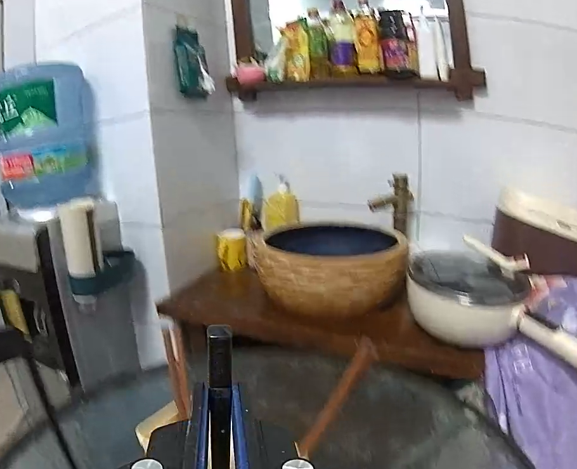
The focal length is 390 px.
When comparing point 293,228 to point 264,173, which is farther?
point 264,173

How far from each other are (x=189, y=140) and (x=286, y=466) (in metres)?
1.074

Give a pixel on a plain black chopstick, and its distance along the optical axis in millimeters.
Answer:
[220,365], 117 millimeters

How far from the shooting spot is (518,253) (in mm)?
797

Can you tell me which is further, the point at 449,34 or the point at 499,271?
the point at 449,34

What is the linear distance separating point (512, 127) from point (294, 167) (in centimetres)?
69.1

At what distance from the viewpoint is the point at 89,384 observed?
94.4 cm

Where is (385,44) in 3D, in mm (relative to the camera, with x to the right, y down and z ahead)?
(272, -503, 925)

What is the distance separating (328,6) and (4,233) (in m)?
1.134

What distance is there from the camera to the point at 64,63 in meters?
0.822

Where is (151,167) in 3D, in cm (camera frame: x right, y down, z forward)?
(-34.2, -17.9, 94.5)

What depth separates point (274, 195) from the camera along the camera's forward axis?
1212mm

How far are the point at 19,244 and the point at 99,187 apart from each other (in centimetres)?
30.8

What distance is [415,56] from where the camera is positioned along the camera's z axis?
3.029 feet

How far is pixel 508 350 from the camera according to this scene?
677 mm

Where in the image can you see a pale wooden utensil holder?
(154, 422)

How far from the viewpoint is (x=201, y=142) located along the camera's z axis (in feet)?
3.664

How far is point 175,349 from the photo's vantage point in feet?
1.140

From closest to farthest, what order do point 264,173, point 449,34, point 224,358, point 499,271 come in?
point 224,358, point 499,271, point 449,34, point 264,173
